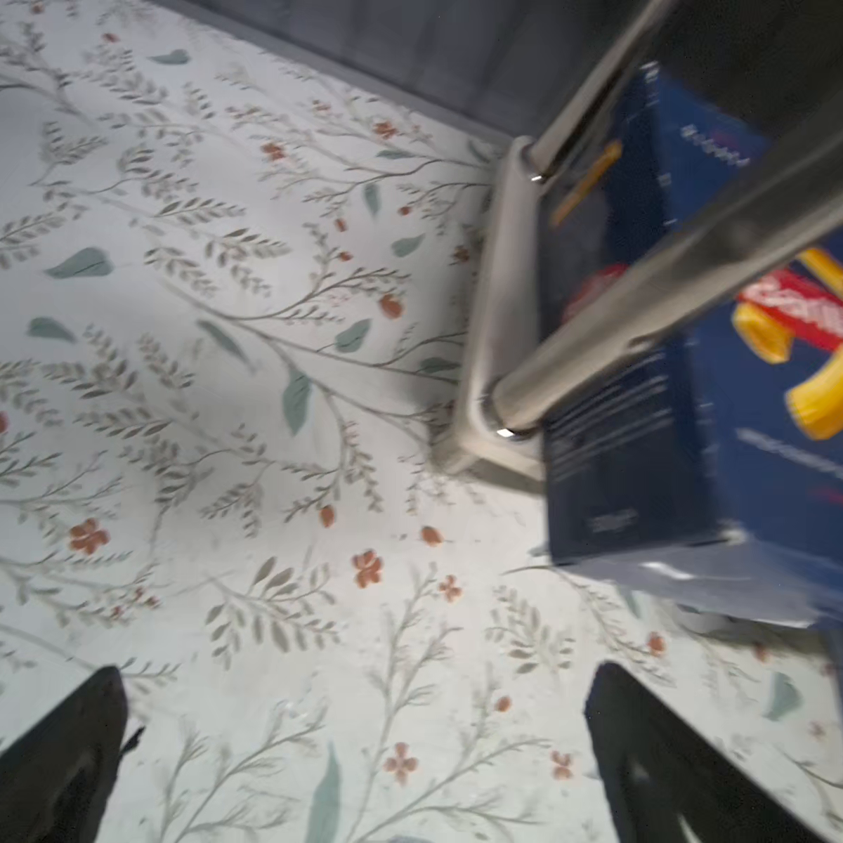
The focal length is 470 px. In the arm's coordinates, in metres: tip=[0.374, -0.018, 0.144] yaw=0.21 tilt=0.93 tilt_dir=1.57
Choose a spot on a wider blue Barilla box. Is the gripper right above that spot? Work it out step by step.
Wider blue Barilla box: at (771, 478)
Spot straight below the gripper: (276, 669)
Offset right in the image ≈ 0.123 m
Offset up in the image ≈ 0.050 m
Image right, in the arm's axes = (cos(yaw), sin(yaw)) = (cos(0.21), sin(0.21)) = (0.978, 0.208)
Image up, in the arm's axes = (-sin(yaw), cos(yaw)) = (-0.208, 0.978)
Move = offset right × image right + offset up × image up = 0.123 × (0.978, 0.208) + 0.050 × (-0.208, 0.978) = (0.110, 0.074) m
New position = tip + move = (0.374, -0.018) + (0.110, 0.074) = (0.484, 0.056) m
Length of the move = √(0.110² + 0.074²) = 0.133 m
Lined up (within 0.02 m)? 0.133 ≥ 0.02, so no
